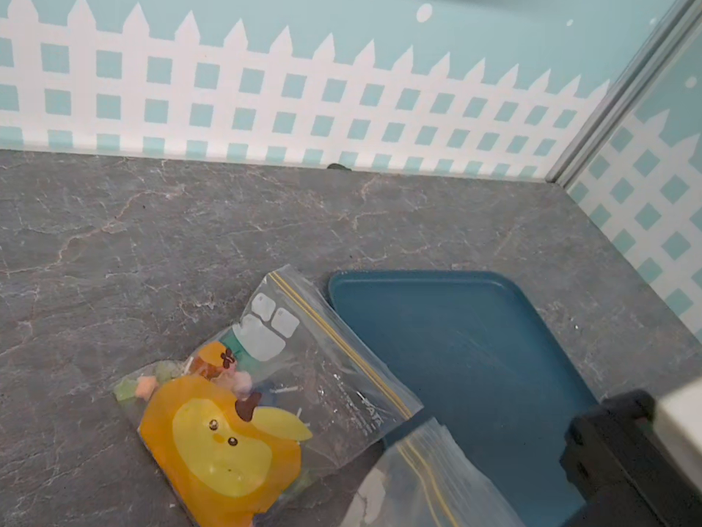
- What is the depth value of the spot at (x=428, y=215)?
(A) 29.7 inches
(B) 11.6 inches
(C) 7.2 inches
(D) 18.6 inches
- (A) 29.7 inches
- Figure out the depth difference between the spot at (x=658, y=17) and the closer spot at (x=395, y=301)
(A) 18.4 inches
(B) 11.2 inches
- (B) 11.2 inches
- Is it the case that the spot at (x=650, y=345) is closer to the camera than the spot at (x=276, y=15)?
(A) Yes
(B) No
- (B) No
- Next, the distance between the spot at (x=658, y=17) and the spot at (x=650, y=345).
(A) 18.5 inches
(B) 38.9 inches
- (A) 18.5 inches
